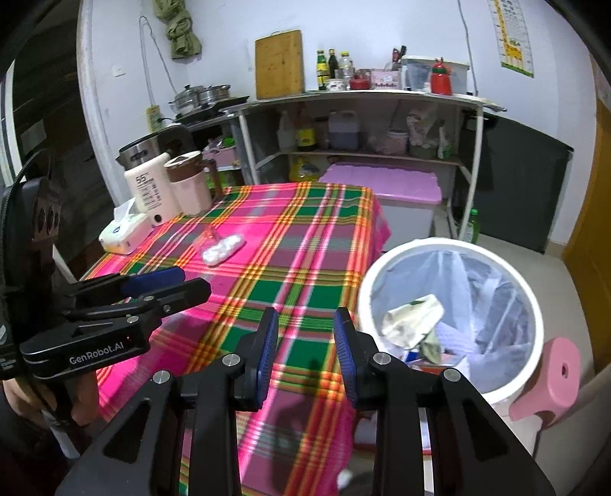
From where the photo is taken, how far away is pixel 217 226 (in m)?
0.437

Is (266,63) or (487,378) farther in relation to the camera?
(266,63)

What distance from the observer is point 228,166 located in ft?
3.559

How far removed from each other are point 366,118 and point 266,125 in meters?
0.541

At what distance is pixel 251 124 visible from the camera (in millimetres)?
989

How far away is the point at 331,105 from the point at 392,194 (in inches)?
25.19

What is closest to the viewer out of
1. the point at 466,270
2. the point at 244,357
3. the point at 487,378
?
the point at 244,357

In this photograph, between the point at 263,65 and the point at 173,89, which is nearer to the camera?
the point at 263,65

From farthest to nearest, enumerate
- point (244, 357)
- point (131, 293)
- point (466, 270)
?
point (466, 270), point (131, 293), point (244, 357)

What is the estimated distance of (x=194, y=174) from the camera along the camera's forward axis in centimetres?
43.9

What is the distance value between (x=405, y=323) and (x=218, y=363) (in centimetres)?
27.8

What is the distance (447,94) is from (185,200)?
2.932 feet

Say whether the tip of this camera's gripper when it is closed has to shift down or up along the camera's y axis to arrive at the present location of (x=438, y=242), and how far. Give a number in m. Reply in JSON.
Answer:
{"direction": "up", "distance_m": 0.058}

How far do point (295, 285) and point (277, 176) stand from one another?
3.885 ft

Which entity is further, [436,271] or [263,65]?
[263,65]

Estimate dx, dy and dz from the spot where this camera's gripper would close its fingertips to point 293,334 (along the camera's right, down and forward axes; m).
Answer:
(-0.012, 0.044, 0.106)

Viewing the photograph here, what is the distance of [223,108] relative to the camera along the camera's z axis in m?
0.888

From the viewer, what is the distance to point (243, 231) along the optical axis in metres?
0.405

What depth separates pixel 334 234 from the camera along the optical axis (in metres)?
0.361

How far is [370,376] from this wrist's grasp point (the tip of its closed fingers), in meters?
0.060

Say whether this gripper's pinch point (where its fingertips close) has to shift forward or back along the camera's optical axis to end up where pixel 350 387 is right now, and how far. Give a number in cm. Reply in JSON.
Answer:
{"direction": "back", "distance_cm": 5.3}

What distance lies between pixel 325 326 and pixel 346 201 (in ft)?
0.908

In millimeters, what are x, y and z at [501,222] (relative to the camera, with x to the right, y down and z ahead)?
(1090, -190, 947)

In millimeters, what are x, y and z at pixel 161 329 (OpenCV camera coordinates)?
(-184, 94, 254)

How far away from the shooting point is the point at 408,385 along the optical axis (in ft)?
0.206

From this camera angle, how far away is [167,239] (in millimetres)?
429

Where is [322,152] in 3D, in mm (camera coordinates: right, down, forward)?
(100, -556, 1164)
